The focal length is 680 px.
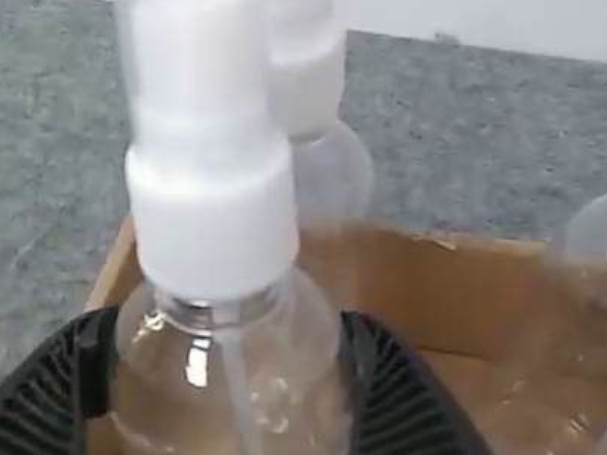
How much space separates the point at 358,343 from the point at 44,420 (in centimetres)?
5.1

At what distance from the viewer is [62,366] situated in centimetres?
10.7

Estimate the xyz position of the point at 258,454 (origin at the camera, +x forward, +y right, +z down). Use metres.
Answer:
(0.116, -0.008, 0.038)

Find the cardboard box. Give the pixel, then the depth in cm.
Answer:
(422, 282), 28.3 cm

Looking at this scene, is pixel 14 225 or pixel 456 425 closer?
pixel 456 425

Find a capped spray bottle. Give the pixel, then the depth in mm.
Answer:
(202,411), 112 mm

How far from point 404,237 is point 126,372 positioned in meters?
0.17

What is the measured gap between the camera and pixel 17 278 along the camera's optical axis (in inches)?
12.23

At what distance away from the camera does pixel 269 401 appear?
0.370ft

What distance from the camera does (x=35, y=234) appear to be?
328 millimetres

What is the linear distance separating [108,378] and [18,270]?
222mm

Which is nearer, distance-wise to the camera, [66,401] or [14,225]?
[66,401]

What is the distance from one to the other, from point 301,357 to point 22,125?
320 millimetres

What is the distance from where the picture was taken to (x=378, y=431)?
0.10m

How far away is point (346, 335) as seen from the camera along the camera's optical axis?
122 mm

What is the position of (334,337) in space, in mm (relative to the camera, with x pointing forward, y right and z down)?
(119, 5, 19)

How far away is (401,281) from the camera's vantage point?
284 mm

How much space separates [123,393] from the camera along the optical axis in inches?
4.55
